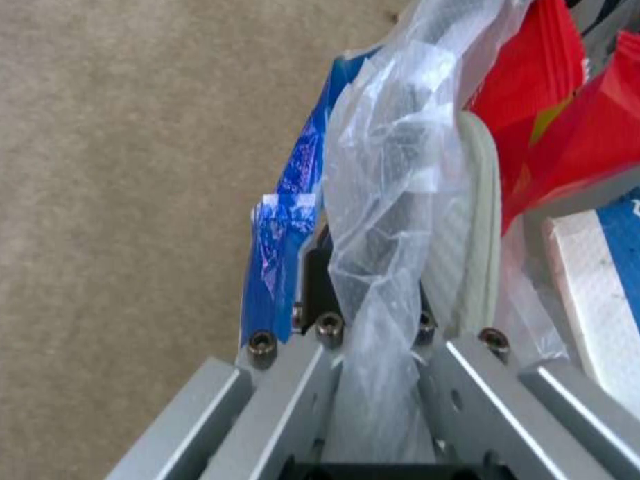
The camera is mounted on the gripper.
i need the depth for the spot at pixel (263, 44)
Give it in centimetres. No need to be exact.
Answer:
50 centimetres
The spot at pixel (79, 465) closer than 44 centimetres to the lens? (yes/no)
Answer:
yes
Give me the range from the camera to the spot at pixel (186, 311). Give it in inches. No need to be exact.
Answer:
14 inches
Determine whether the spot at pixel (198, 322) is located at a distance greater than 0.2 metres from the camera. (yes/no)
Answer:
yes
